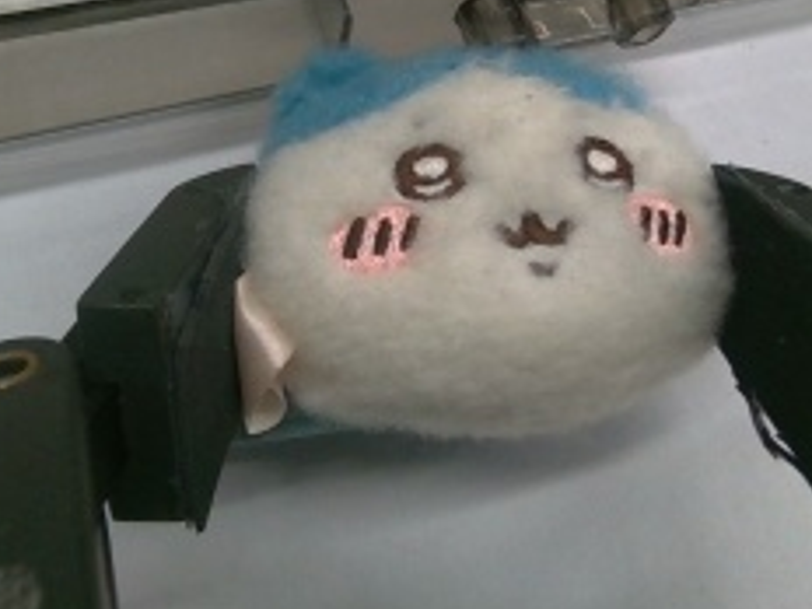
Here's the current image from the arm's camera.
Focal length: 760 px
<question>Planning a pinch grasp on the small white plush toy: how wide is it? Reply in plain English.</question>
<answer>Approximately 50 mm.</answer>
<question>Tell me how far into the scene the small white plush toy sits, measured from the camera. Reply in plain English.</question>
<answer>It's roughly 71 mm from the lens.</answer>
